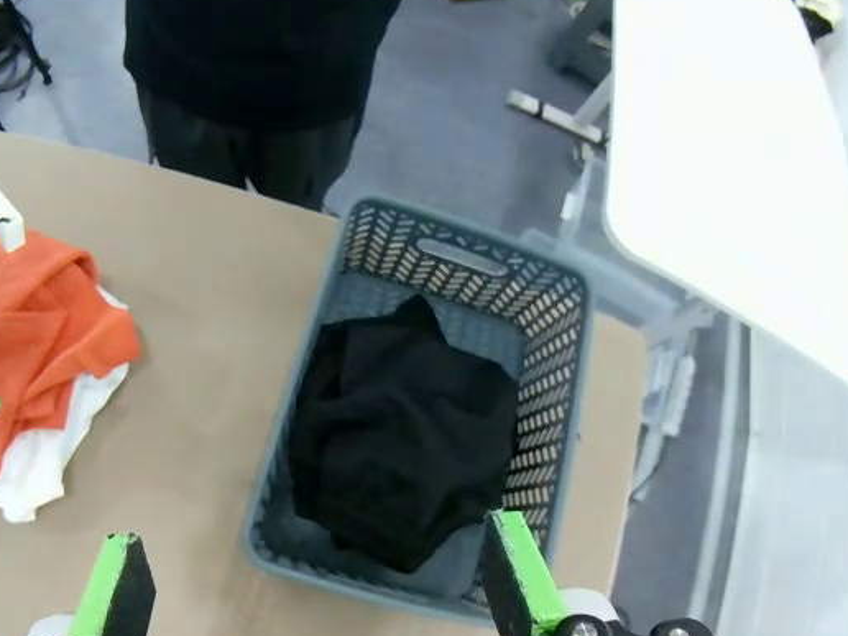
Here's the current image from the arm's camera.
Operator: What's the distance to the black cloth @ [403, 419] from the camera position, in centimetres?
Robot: It's about 40.3 centimetres away.
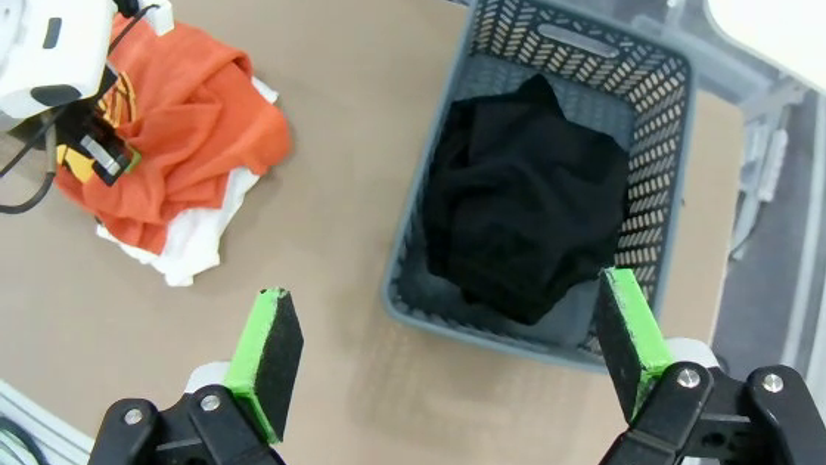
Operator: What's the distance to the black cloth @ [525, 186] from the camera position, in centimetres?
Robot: It's about 40.3 centimetres away.
